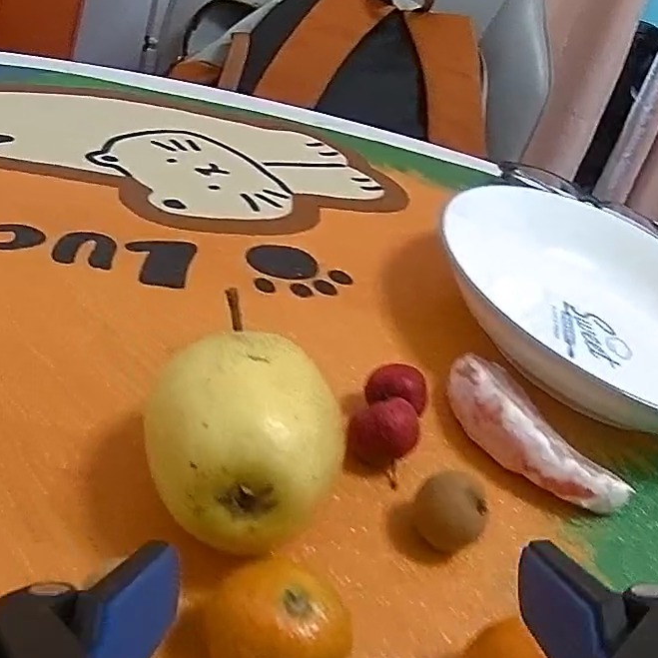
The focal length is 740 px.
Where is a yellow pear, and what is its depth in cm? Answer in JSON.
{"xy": [239, 420], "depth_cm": 19.7}
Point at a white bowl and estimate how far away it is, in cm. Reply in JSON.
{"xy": [594, 309], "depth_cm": 41.9}
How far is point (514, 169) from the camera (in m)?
0.54
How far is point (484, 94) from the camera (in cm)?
79.8
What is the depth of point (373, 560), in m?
0.24
